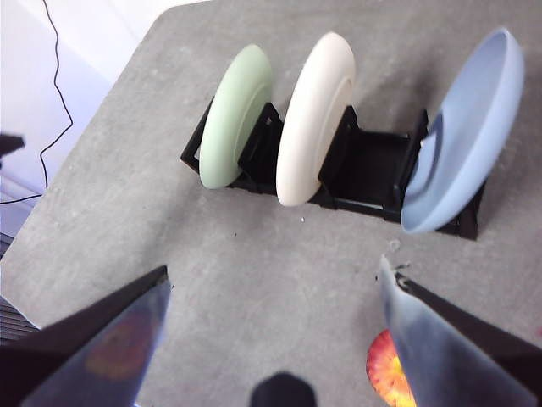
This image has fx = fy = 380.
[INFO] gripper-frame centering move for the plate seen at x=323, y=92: Right 44 mm, up 38 mm.
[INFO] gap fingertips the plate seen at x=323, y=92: 265 mm.
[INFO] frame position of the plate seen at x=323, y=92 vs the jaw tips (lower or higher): Higher.
